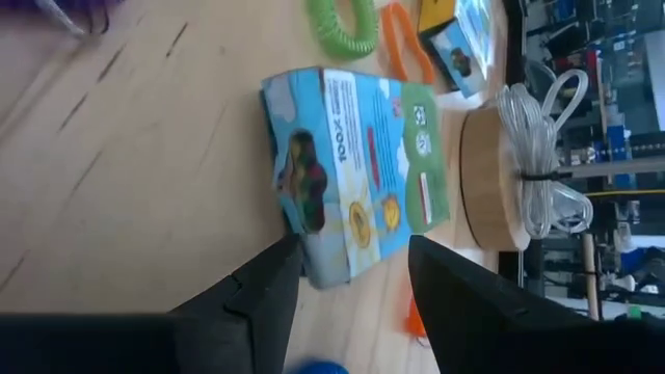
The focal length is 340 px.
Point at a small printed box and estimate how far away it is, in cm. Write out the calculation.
Location: (358, 178)
Edges: (344, 71), (373, 264)
Span in pixels = √((373 − 344)² + (264 − 71)²) = 195 px
Real span ≈ 6.9 cm
Distance = focal length × real span / span in pixels = 340 × 6.9 / 195 = 12.0 cm
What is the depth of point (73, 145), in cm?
7.7
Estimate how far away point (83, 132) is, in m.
0.08
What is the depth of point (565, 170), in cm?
28.2
